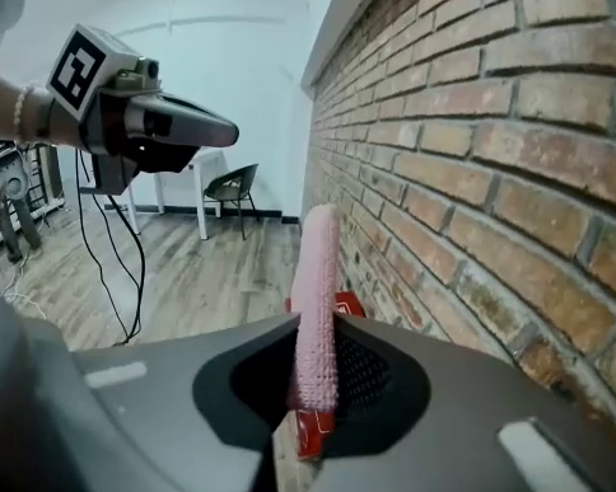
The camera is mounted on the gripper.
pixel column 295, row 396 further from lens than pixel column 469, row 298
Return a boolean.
false
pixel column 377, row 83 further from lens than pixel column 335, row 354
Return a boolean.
true
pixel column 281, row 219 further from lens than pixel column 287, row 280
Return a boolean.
true
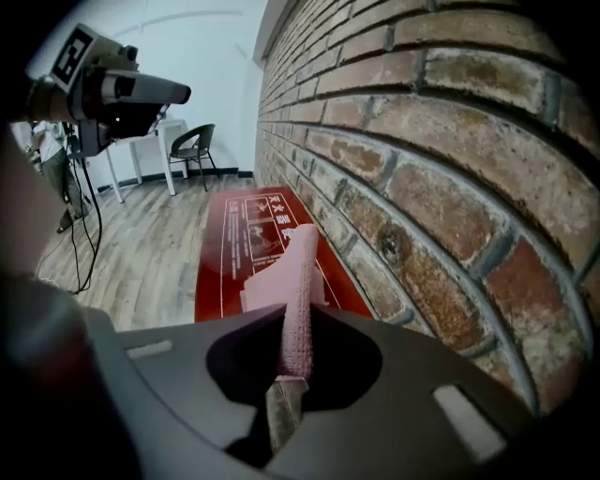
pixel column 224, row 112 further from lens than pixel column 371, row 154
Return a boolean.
true
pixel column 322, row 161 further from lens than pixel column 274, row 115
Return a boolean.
false
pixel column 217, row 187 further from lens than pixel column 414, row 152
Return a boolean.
true
